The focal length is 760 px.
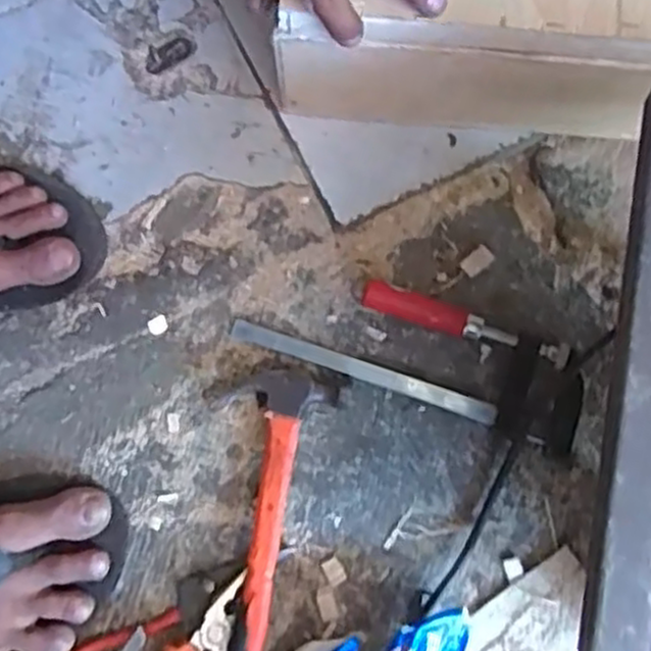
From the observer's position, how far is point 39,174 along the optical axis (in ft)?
1.879

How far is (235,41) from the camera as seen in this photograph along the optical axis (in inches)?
23.55

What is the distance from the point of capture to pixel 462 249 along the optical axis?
0.586m

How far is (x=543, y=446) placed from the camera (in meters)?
0.558

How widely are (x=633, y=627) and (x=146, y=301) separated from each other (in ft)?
1.282

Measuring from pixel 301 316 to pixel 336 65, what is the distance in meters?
0.189

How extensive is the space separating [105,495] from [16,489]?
71 mm

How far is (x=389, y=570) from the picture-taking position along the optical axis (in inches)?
21.56

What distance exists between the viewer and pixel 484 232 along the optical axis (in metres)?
0.592

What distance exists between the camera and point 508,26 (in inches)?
17.61

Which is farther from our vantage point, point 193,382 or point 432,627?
point 193,382

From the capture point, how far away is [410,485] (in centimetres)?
55.6

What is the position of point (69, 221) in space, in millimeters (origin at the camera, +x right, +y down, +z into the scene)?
(-190, -78, 557)

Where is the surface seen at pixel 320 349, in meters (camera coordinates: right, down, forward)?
(-0.003, 0.016, 0.570)

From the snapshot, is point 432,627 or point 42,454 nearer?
point 432,627

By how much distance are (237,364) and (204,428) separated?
2.00 inches

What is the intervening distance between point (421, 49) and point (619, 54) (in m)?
0.124

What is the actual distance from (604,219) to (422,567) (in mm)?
294

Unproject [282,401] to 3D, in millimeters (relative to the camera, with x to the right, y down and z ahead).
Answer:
(-31, 52, 548)

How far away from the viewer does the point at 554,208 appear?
59.9cm
